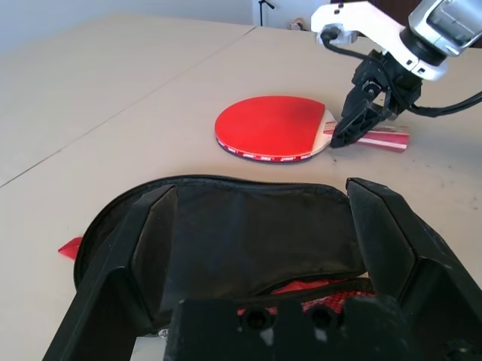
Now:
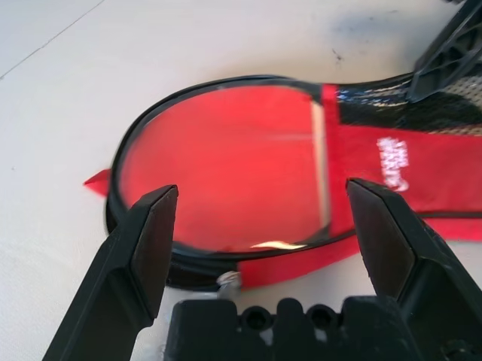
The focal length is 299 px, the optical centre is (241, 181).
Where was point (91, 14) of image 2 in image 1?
[138, 108]
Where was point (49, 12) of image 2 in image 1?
[104, 103]
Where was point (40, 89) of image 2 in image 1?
[95, 166]
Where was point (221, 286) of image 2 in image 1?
hidden
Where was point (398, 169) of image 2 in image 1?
hidden
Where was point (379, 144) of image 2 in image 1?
hidden
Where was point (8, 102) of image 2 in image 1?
[69, 174]
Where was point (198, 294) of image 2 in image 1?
hidden
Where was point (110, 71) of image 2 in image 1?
[154, 156]
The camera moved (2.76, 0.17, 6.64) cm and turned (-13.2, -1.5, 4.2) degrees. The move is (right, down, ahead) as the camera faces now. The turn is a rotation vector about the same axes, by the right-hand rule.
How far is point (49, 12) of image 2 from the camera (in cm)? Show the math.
Same point in image 1: (104, 103)
Lens distortion: small
With the camera's turn undone = (104, 103) rotated by (13.2, 1.5, -4.2) degrees = (93, 36)
Disparity in x = 93 - 49 = 44 px
Pixels from centre = 93 - 241 = -148 px
Depth = (focal length · move right - pixels from centre · move ahead) / disparity = (299 · 2.76 - (-148) · 6.64) / 44 = (825.24 - (-982.72)) / 44 = 1807.96 / 44 = 41.1 cm
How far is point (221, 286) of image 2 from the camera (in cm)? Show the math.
Same point in image 1: hidden, so can't triangulate
Estimated depth ≈ 17.7 cm
